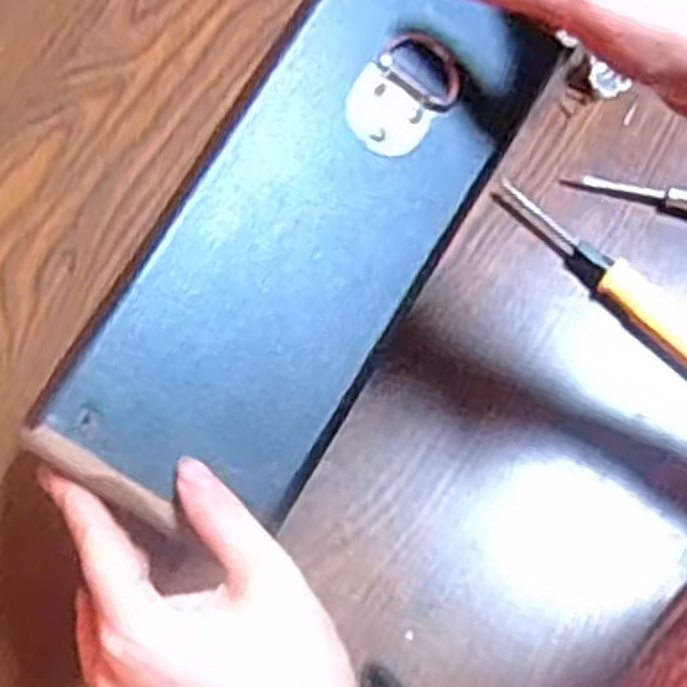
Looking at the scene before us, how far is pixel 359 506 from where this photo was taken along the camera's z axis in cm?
53.1

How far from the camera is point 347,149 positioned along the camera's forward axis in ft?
1.203

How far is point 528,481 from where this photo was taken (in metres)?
0.538

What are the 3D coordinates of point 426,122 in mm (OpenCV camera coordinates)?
(30, -79, 377)

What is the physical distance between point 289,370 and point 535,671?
0.250m

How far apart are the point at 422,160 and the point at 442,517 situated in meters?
0.225

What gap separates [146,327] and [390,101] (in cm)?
12.1

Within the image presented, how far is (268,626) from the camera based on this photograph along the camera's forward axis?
0.297 metres

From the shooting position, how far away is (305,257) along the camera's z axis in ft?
1.172

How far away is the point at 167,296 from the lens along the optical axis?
0.340 meters

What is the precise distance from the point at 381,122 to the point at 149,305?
108mm

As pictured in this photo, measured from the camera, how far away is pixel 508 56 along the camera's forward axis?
0.393m

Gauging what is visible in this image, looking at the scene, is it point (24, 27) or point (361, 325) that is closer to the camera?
point (361, 325)

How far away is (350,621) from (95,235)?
260 millimetres

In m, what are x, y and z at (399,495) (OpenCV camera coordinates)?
(0.030, 0.082, 0.535)

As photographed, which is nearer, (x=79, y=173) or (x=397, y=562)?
(x=397, y=562)

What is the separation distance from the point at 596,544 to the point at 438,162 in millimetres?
248

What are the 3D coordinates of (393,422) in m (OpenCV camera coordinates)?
(0.027, 0.043, 0.540)

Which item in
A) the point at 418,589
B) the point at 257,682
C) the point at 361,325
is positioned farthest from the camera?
the point at 418,589

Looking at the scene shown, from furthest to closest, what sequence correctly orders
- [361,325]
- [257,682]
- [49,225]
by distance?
[49,225]
[361,325]
[257,682]

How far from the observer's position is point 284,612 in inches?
11.85

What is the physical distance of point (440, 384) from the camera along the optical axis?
54.5 centimetres

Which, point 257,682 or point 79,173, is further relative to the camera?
point 79,173
